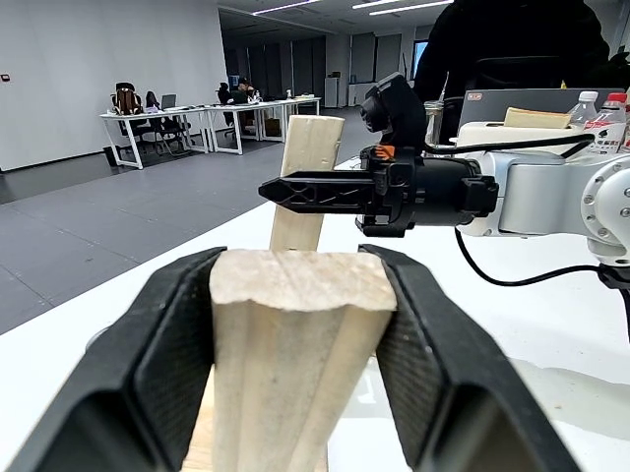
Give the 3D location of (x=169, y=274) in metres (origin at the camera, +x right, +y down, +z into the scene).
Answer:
(-0.033, 0.007, 0.070)

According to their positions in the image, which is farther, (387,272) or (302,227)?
(302,227)

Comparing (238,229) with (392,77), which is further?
(238,229)

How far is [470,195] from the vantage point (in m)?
0.200

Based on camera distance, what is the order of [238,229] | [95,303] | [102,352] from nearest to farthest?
[102,352], [95,303], [238,229]

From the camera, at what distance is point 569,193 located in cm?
19.7

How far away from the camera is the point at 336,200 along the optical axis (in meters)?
0.202

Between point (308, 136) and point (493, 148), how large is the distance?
13.4 centimetres

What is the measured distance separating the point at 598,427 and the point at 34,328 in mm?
590

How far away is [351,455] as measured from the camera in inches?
9.17

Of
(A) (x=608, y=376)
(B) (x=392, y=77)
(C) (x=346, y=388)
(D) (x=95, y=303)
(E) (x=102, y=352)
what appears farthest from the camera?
(D) (x=95, y=303)

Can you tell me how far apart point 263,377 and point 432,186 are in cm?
17.7

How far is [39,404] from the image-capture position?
10.79 inches

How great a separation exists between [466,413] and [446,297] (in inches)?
0.88

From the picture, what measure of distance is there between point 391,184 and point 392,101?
5.5 centimetres

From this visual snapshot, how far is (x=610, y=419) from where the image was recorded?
24.6 cm

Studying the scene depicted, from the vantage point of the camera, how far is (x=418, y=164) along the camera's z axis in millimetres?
204

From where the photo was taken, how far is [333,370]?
2.97 inches

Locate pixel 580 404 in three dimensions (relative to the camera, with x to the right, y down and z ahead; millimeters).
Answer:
(237, 139, 260)

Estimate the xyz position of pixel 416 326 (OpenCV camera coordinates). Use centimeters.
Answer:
(2.1, 1.6, 5.9)

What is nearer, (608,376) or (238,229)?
(608,376)

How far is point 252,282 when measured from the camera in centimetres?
7.0
